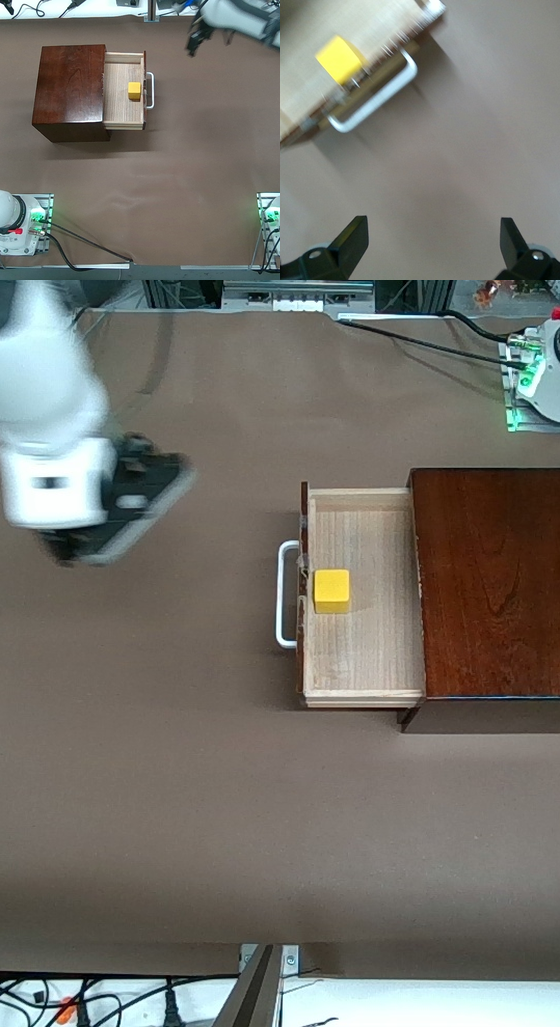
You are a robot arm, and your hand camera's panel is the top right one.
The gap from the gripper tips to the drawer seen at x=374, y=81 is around 27 centimeters.
